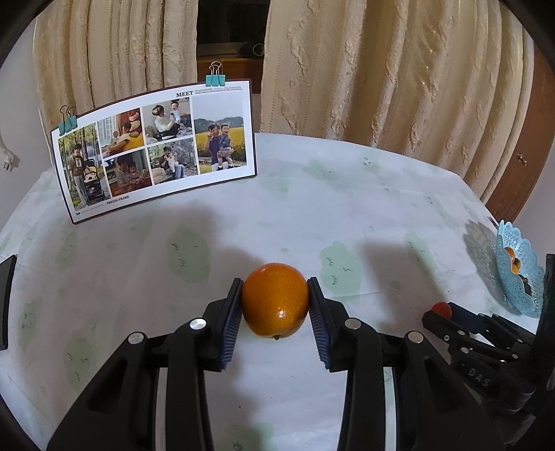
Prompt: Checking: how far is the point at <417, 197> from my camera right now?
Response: 0.32 m

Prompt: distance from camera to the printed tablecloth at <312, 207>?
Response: 0.27 m

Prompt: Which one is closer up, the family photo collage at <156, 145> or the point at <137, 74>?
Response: the family photo collage at <156, 145>

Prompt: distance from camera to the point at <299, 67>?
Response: 0.45 m

